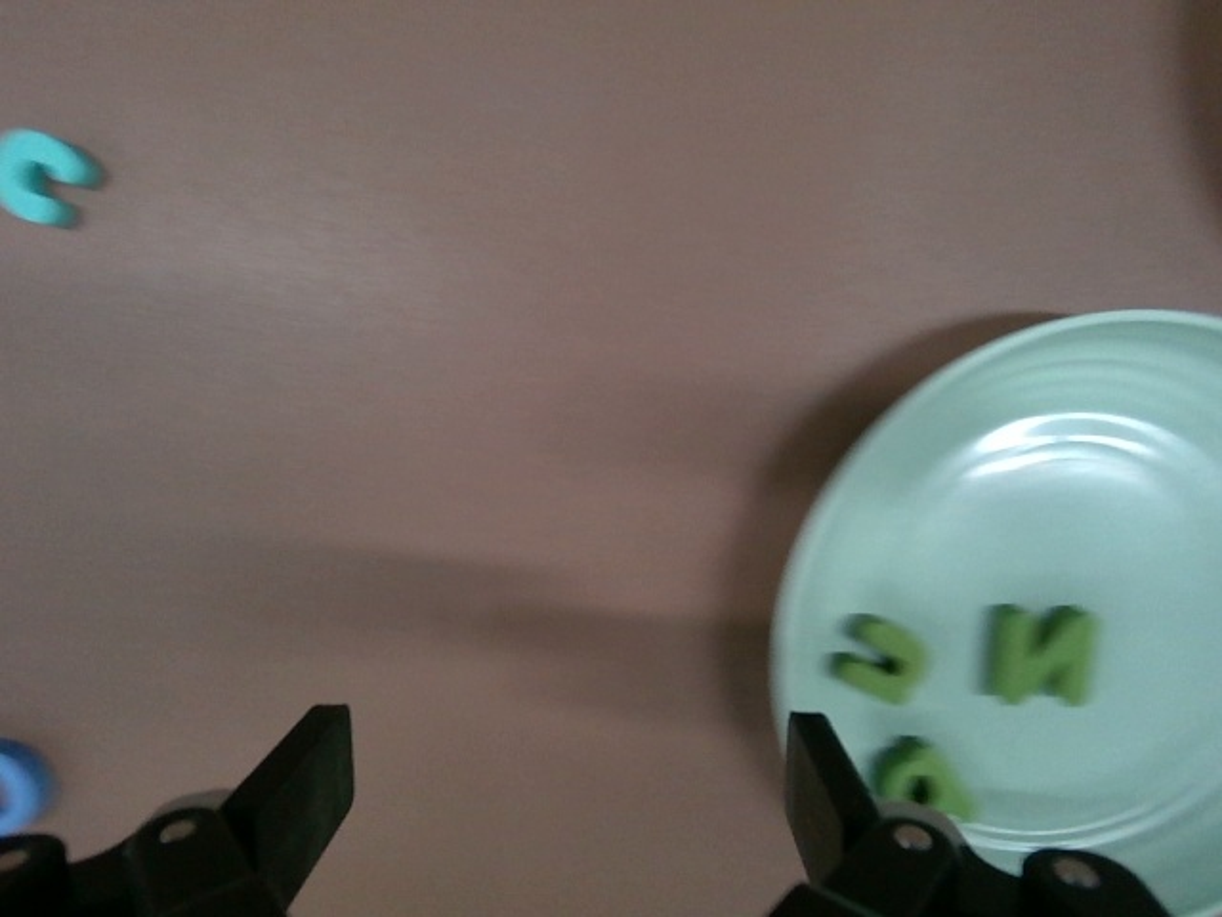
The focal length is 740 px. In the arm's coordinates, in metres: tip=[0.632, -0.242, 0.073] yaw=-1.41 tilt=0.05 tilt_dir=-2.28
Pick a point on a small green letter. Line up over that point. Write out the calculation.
Small green letter: pixel (888, 677)
Spot straight below the gripper: (578, 627)
Error right in the picture ~ 0.100 m
Error up in the picture ~ -0.016 m
Picture right, in the arm's axes = (cos(yaw), sin(yaw)) = (cos(-1.41), sin(-1.41)) = (0.160, -0.987)
Picture up, in the arm's axes = (-sin(yaw), cos(yaw)) = (0.987, 0.160)
Move = error right * picture right + error up * picture up = 0.100 * (0.160, -0.987) + (-0.016) * (0.987, 0.160) = (0.000, -0.101) m
Goal = tip + move = (0.632, -0.242) + (0.000, -0.101) = (0.632, -0.343) m
Length of the move = sqrt(0.000**2 + (-0.101)**2) = 0.101 m
Lined up already (within 0.02 m)? 0.101 >= 0.02, so no
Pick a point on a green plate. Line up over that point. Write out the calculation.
Green plate: pixel (1041, 478)
Spot straight below the gripper: (578, 627)
Error right in the picture ~ 0.148 m
Error up in the picture ~ 0.046 m
Picture right, in the arm's axes = (cos(yaw), sin(yaw)) = (cos(-1.41), sin(-1.41)) = (0.160, -0.987)
Picture up, in the arm's axes = (-sin(yaw), cos(yaw)) = (0.987, 0.160)
Move = error right * picture right + error up * picture up = 0.148 * (0.160, -0.987) + 0.046 * (0.987, 0.160) = (0.069, -0.139) m
Goal = tip + move = (0.632, -0.242) + (0.069, -0.139) = (0.701, -0.381) m
Length of the move = sqrt(0.069**2 + (-0.139)**2) = 0.155 m
Lined up already (within 0.02 m)? 0.155 >= 0.02, so no
